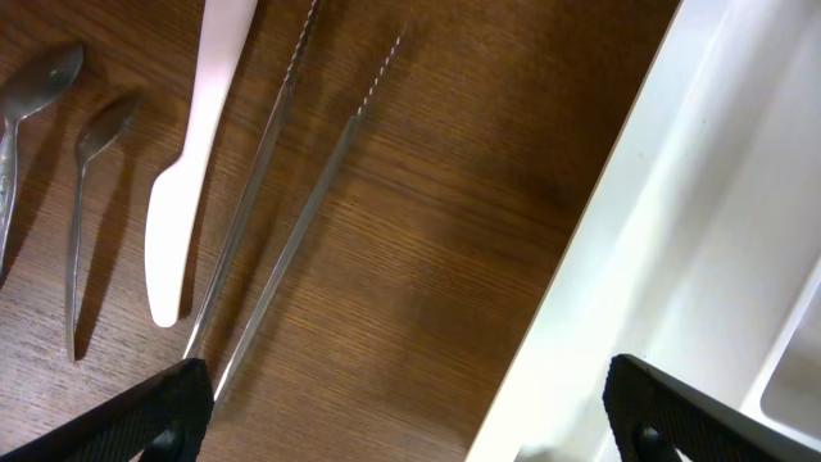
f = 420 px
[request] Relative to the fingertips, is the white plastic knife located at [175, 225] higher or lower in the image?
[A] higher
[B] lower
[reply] [A]
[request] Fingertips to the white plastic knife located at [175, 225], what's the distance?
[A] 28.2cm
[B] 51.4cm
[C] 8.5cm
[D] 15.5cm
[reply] [D]
